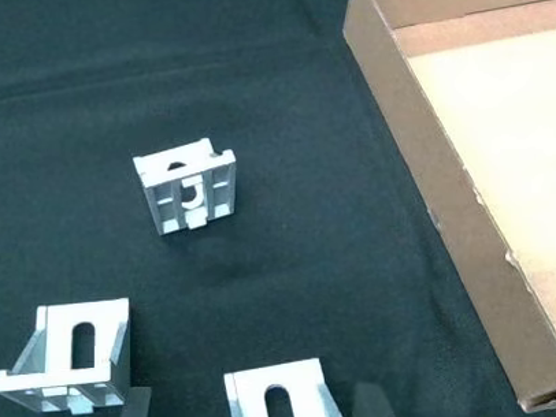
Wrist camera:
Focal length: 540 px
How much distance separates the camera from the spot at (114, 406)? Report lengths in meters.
Approximately 0.188m.
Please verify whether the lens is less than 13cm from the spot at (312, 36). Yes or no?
No.
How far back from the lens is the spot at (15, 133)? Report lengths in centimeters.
Approximately 24.3cm.
